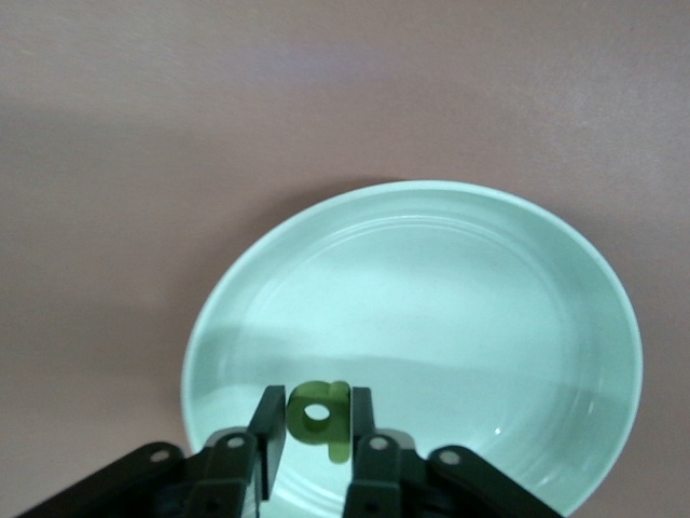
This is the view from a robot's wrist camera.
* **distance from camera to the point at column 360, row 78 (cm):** 16.7
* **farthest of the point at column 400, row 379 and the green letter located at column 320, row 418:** point at column 400, row 379
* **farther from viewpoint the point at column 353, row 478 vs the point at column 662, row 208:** point at column 662, row 208
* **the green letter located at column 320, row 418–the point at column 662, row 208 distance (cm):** 17.6
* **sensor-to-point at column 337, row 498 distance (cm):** 21.8
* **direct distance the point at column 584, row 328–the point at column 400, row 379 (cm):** 8.7
